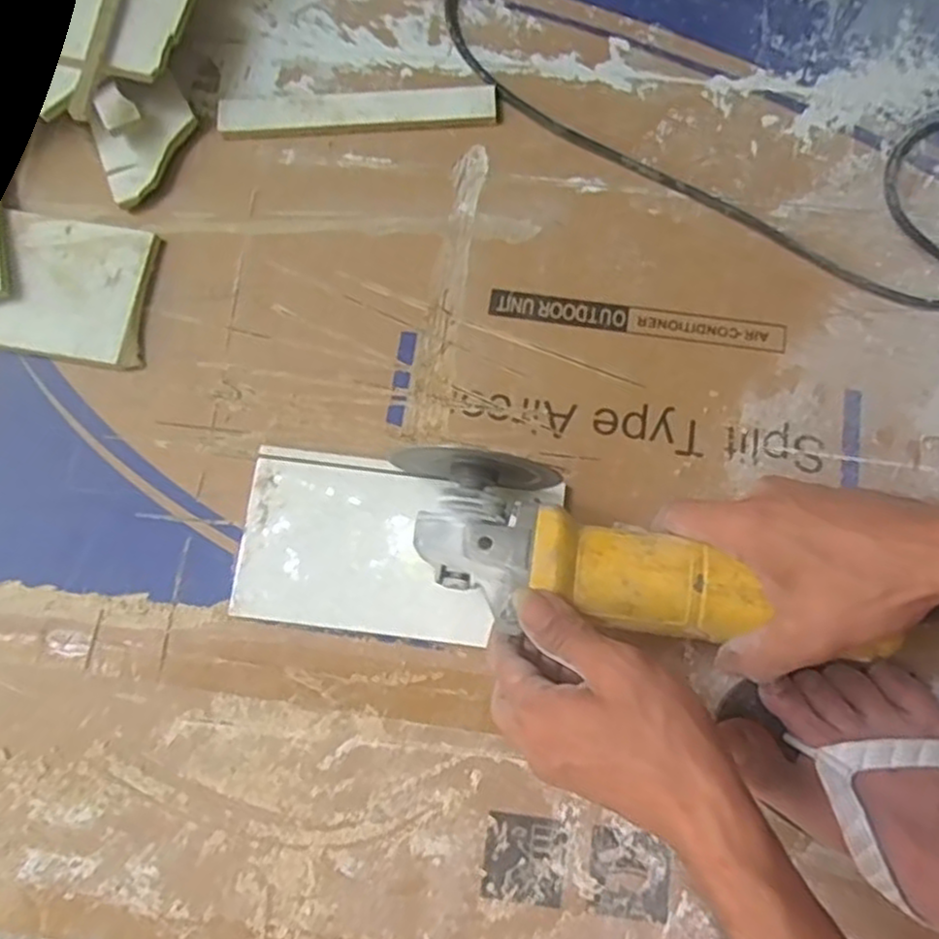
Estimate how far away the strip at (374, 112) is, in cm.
53.6
